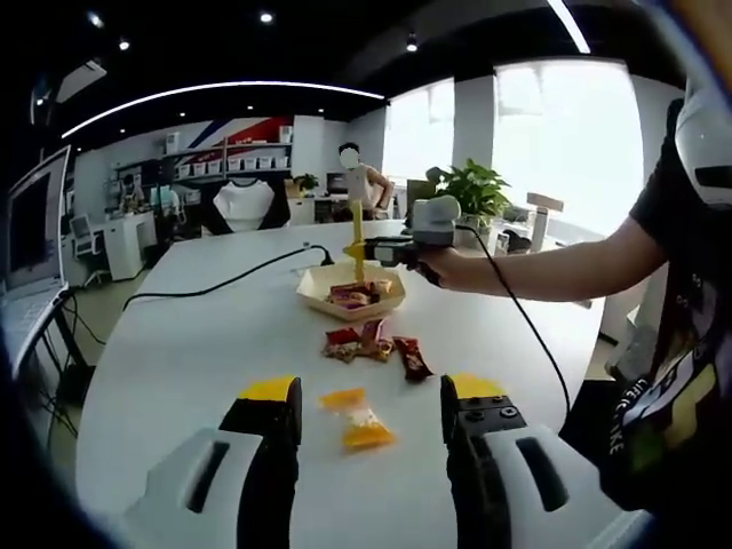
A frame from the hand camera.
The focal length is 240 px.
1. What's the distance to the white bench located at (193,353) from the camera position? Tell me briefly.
26.0 cm.
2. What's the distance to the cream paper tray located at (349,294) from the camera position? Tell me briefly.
42.1 cm.
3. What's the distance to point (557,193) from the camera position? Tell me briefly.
172.3 cm.
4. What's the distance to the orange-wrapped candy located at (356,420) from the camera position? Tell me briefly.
19.1 cm.
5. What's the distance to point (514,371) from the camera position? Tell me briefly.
27.4 cm.
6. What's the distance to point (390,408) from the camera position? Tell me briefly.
22.8 cm.
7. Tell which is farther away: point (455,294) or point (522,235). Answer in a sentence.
The more distant is point (522,235).
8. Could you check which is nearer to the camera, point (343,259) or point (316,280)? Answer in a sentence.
The closer one is point (316,280).
